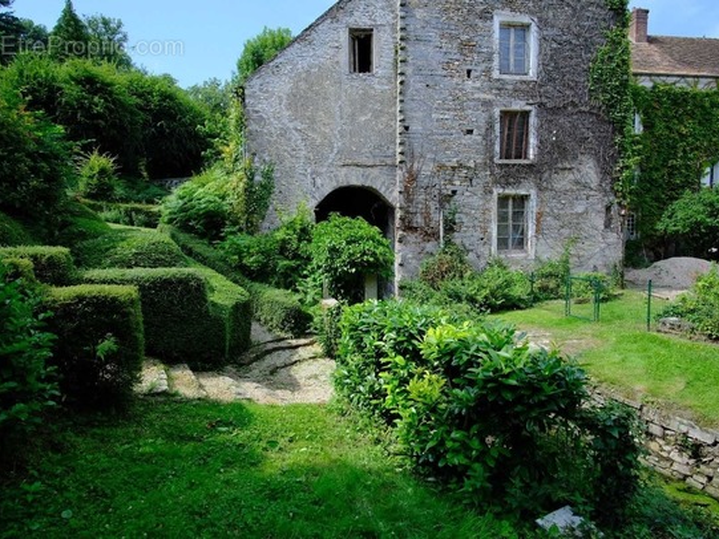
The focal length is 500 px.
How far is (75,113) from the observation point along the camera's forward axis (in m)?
15.5

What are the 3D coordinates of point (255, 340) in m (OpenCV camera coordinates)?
(-1.99, 1.36, 9.49)

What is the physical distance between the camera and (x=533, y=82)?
14.4 meters

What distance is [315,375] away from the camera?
807 cm

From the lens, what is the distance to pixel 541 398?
370 cm

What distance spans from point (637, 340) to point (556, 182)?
24.3 ft

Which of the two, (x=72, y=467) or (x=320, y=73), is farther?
(x=320, y=73)

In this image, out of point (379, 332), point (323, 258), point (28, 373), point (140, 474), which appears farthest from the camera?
point (323, 258)

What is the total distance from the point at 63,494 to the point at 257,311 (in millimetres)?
7657

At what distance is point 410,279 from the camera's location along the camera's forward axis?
1400cm

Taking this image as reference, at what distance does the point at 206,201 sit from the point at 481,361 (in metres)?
11.0

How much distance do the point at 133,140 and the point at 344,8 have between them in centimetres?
920

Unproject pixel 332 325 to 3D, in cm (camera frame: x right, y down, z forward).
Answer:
(-49, 103, 907)

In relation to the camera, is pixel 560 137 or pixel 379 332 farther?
pixel 560 137

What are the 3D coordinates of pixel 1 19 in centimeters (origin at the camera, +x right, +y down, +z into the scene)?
(-1960, -1373, 2707)

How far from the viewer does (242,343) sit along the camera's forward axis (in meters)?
8.55

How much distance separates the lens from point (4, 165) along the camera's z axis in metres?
7.22

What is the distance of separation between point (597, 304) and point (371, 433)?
7267mm

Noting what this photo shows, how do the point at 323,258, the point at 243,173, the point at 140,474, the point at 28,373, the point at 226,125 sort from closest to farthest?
the point at 28,373
the point at 140,474
the point at 323,258
the point at 243,173
the point at 226,125

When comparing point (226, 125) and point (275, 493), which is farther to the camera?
point (226, 125)

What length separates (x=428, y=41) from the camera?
45.2 ft

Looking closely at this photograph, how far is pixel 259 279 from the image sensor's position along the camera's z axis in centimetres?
1238

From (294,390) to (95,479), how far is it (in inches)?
147
